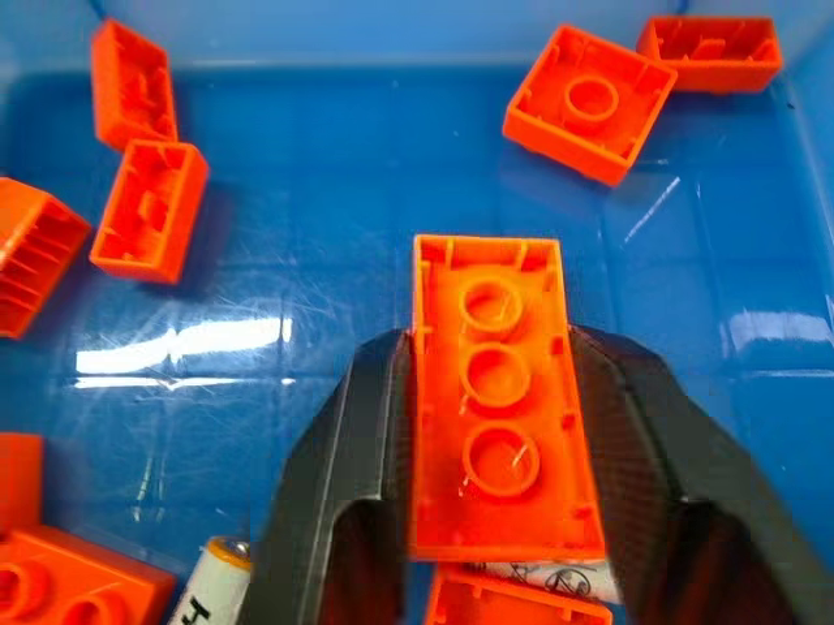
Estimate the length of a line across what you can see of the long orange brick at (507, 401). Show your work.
Physical size ≈ 6.8 cm
Edge pixels: (507, 238), (507, 560)
Apparent size = 560 - 238 = 322 px
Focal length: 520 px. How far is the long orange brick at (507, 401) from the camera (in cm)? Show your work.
Distance from the camera = focal length × physical size / apparent size = 520 × 6.8 / 322 = 11.0 cm
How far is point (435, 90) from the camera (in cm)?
15.1
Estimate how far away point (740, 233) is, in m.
0.137
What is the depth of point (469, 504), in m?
0.098
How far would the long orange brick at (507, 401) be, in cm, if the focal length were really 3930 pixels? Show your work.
Distance from the camera = focal length × physical size / apparent size = 3930 × 6.8 / 322 = 83.0 cm
